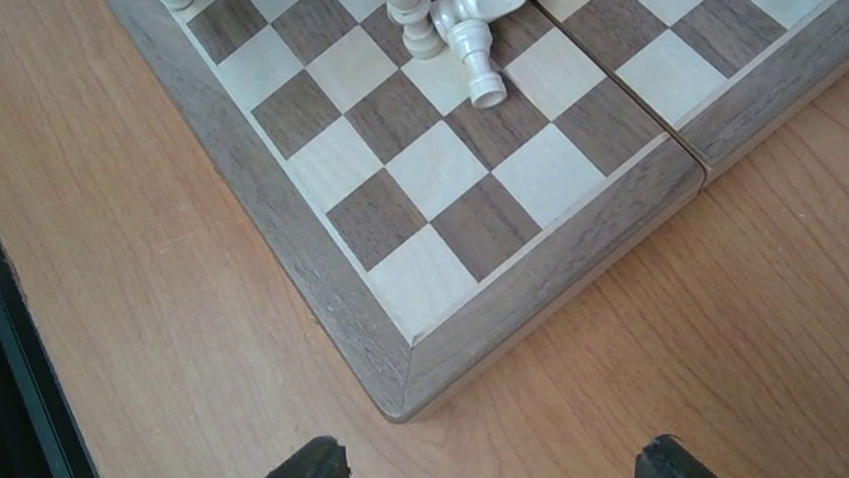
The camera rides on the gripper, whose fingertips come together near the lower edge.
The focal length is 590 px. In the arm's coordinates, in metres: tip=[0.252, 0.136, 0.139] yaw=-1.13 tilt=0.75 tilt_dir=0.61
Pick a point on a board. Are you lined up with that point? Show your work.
Board: at (431, 223)
Where the gripper would land, going straight down: (545, 450)
Gap right in the image ≈ -0.039 m
Gap up in the image ≈ 0.081 m
Image right, in the arm's axes = (cos(yaw), sin(yaw)) = (cos(-1.13), sin(-1.13)) = (0.427, -0.904)
Image up, in the arm's axes = (-sin(yaw), cos(yaw)) = (0.904, 0.427)
Move = gap right · image right + gap up · image up = -0.039 · (0.427, -0.904) + 0.081 · (0.904, 0.427) = (0.057, 0.070) m
Target = tip + move = (0.252, 0.136) + (0.057, 0.070) = (0.309, 0.206) m
Length of the move = √(0.057² + 0.070²) = 0.090 m
Lined up (within 0.02 m)? 0.090 ≥ 0.02, so no
